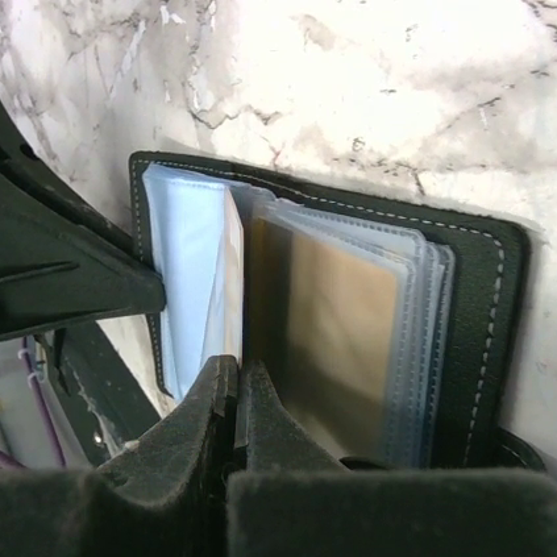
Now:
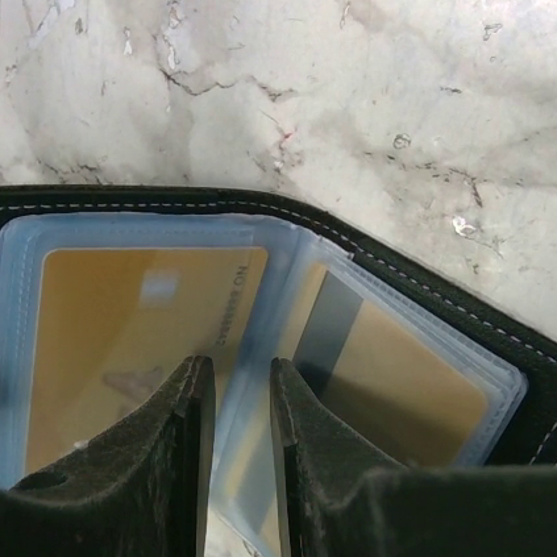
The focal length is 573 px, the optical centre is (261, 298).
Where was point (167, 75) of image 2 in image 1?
[194, 115]
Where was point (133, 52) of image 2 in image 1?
[171, 99]
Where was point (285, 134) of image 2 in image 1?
[276, 152]
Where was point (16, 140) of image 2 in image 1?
[103, 187]
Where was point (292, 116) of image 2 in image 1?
[280, 135]
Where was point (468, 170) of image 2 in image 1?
[409, 162]
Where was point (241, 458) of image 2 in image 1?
hidden
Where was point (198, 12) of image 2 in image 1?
[209, 57]
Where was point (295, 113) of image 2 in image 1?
[282, 132]
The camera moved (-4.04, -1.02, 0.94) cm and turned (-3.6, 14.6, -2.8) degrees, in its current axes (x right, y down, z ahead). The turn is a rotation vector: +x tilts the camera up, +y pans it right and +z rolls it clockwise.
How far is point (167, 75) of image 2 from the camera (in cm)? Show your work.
Match in image 1: (194, 115)
Lens distortion: small
With the camera's turn undone = (194, 115) rotated by (3.6, -14.6, 2.8) degrees = (46, 54)
Shift in x = 46 − 167 = -121 px
Pixels from centre = 46 − 261 = -215 px
Depth = (focal length × move right − pixels from centre × move ahead) / shift = (573 × (-4.04) − (-215) × 0.94) / (-121) = (-2314.92 − (-202.1)) / (-121) = -2112.82 / (-121) = 17.5 cm
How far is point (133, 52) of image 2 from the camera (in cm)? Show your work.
Match in image 1: (171, 99)
Lens distortion: small
With the camera's turn undone = (171, 99) rotated by (3.6, -14.6, 2.8) degrees = (19, 32)
Shift in x = 19 − 133 = -114 px
Pixels from centre = 19 − 261 = -242 px
Depth = (focal length × move right − pixels from centre × move ahead) / shift = (573 × (-4.04) − (-242) × 0.94) / (-114) = (-2314.92 − (-227.48)) / (-114) = -2087.44 / (-114) = 18.3 cm
